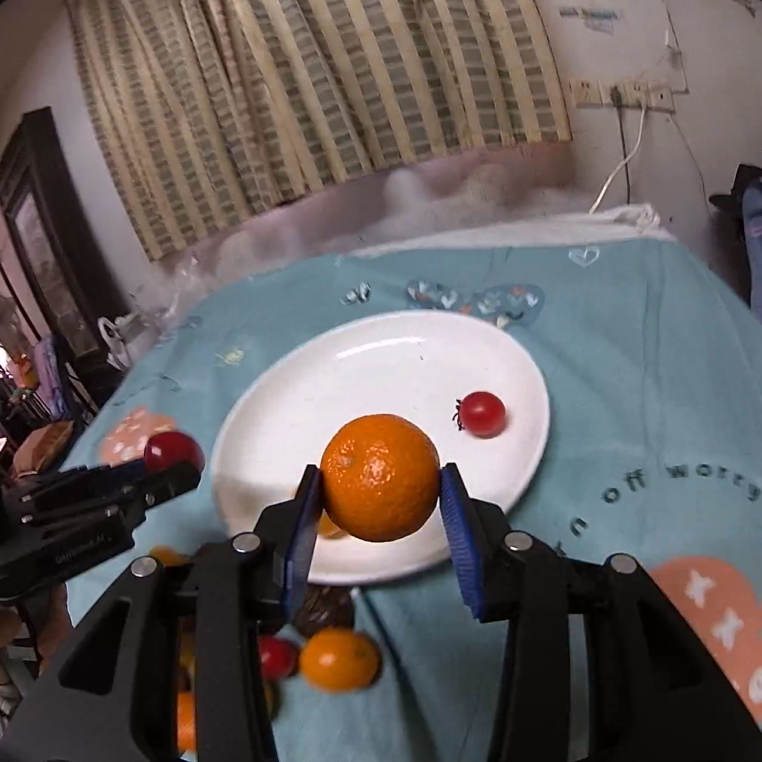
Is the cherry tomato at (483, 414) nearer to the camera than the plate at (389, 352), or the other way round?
cherry tomato
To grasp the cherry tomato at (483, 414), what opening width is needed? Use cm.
3
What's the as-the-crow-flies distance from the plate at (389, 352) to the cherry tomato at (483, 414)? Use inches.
5
